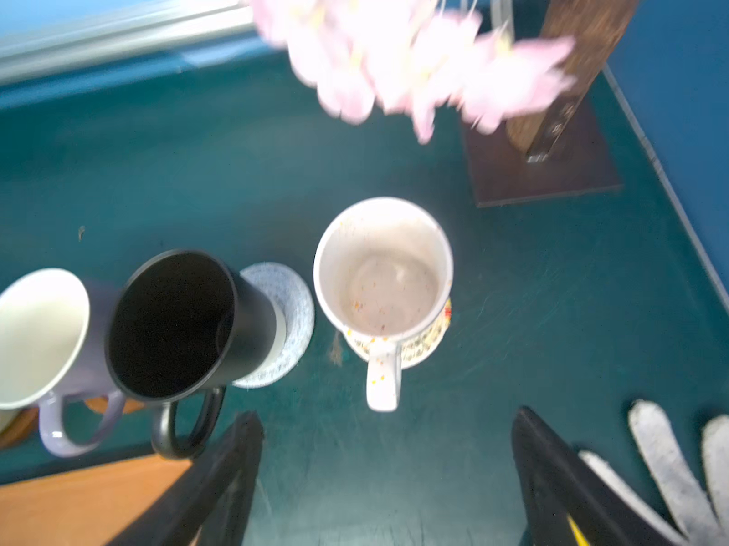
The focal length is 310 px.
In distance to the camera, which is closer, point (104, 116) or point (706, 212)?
point (706, 212)

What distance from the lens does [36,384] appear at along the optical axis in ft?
0.804

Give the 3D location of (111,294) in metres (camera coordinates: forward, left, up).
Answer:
(0.260, 0.208, -0.016)

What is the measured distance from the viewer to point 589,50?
0.213m

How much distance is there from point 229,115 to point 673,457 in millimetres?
541

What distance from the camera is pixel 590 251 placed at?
0.284 meters

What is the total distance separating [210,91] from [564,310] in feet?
1.593

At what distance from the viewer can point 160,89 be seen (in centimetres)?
42.3

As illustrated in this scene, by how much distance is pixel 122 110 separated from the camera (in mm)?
419

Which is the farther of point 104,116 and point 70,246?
point 104,116

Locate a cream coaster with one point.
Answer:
(432, 338)

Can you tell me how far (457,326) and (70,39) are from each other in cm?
52.5

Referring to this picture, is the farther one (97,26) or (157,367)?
(97,26)

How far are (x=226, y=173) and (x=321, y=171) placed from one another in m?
0.115

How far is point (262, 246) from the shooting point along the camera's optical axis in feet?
1.087

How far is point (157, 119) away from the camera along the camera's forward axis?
16.00 inches

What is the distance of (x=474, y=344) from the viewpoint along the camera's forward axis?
274 millimetres

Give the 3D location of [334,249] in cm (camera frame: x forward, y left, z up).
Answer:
(22.2, 2.1, 1.7)

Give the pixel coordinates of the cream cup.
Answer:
(382, 279)
